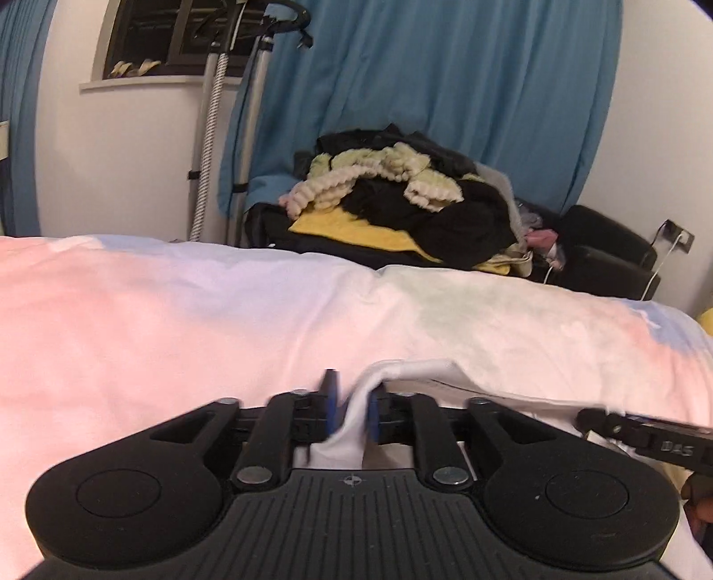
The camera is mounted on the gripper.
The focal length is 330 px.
Estimate how far from the lens the spot at (527, 226) is.
124.6 cm
From the camera's point of view, which is nearer: the spot at (245, 385) or the spot at (452, 74)?
The spot at (245, 385)
What distance is the spot at (516, 114) from the camera at?
116.3 cm
how far is it the spot at (245, 385) to the spot at (452, 74)
135.1 cm
Work out how much farther the spot at (436, 47) lies from the camera than the spot at (548, 308) does.
64.6 cm
